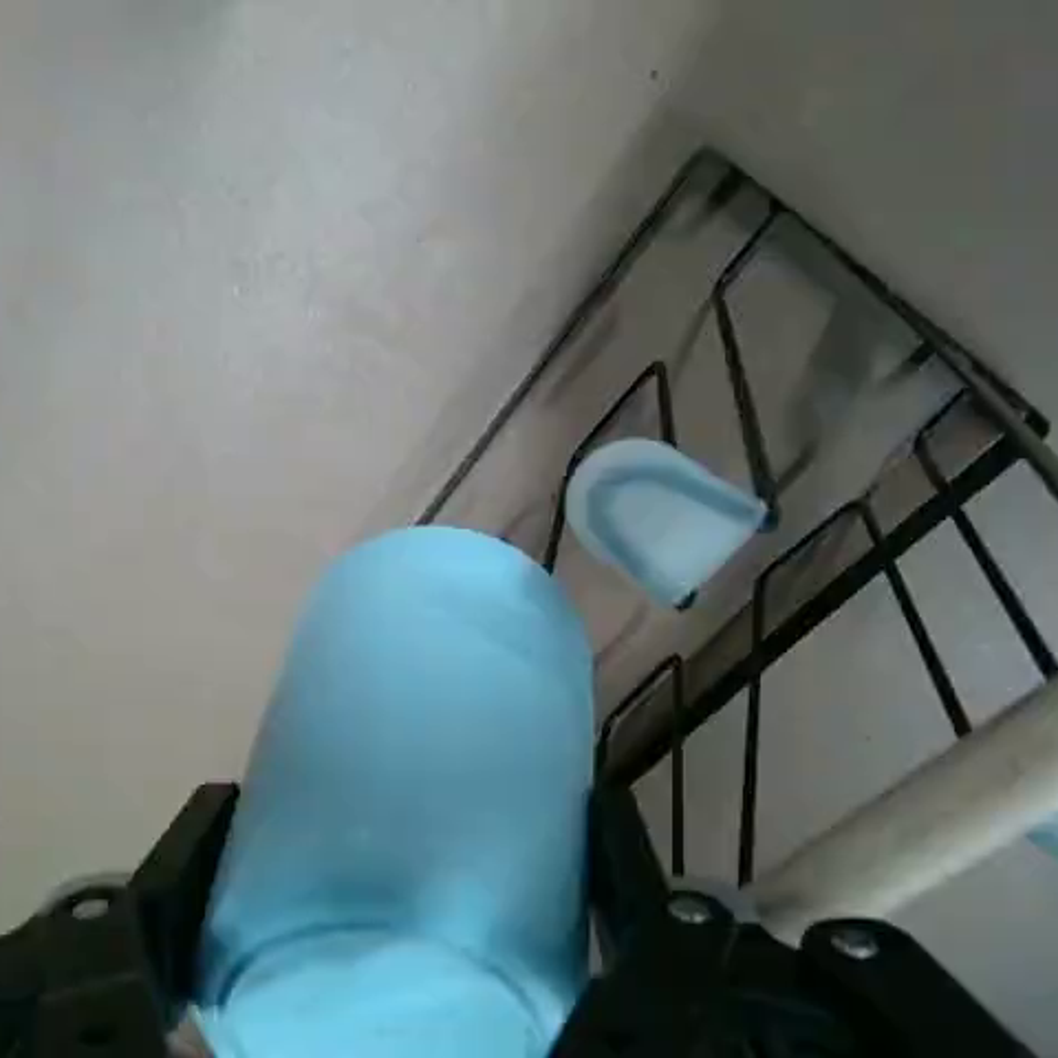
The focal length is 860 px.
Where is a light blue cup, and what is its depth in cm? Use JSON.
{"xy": [395, 913], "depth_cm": 10.5}
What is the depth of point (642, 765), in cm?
34.7
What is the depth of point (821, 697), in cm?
32.4
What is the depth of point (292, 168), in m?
0.26
